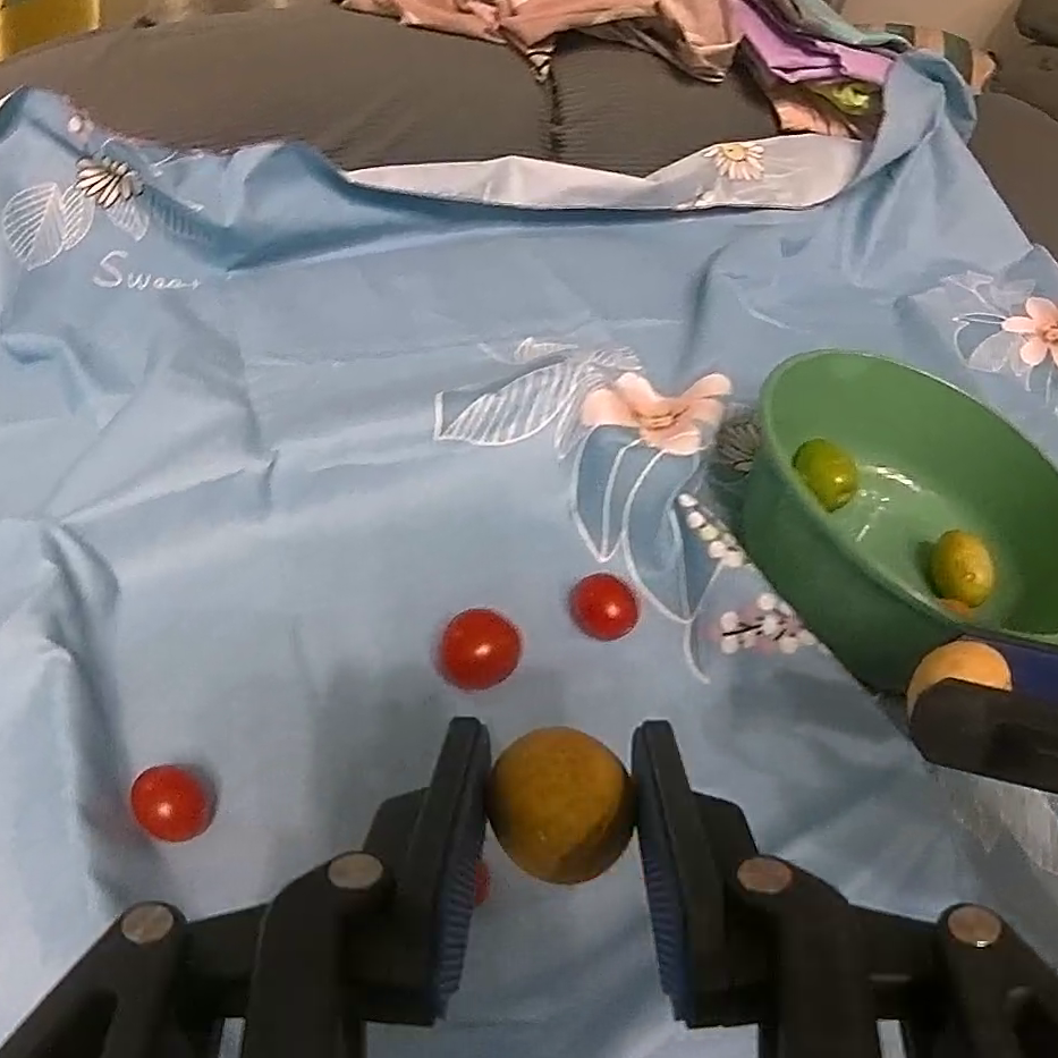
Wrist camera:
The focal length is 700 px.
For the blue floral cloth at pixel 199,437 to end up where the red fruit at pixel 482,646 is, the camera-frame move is 145 mm to the right, 93 mm down and 36 mm back.
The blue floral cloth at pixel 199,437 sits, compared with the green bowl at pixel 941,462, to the left in the photo.
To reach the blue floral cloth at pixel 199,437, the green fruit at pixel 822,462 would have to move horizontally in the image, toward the left.
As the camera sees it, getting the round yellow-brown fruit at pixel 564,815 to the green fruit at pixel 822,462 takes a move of 144 mm to the right, 98 mm up and 270 mm forward.
